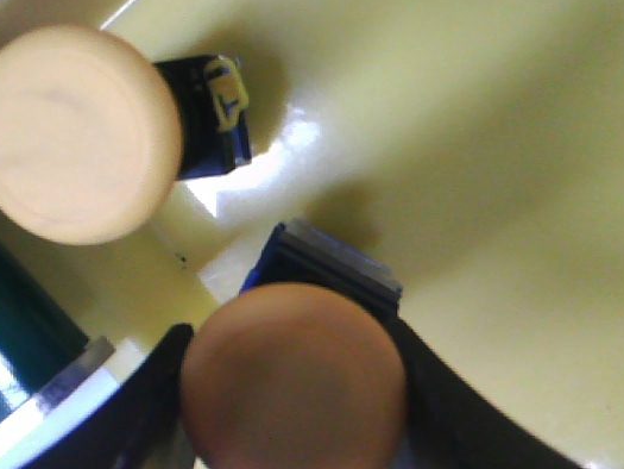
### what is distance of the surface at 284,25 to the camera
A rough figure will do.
0.17 m

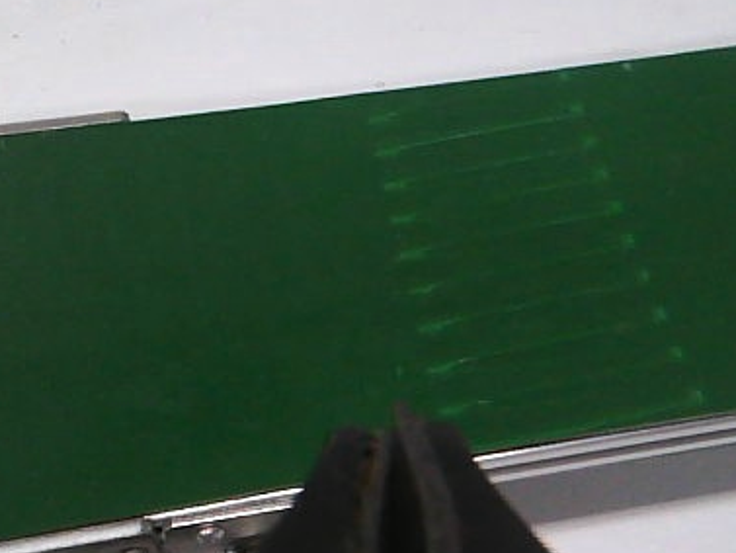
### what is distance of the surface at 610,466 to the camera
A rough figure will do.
0.30 m

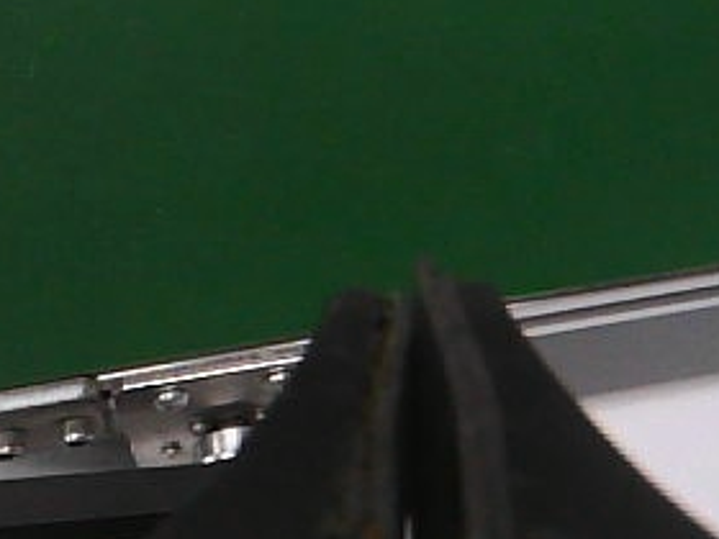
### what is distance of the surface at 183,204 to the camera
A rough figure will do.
0.31 m

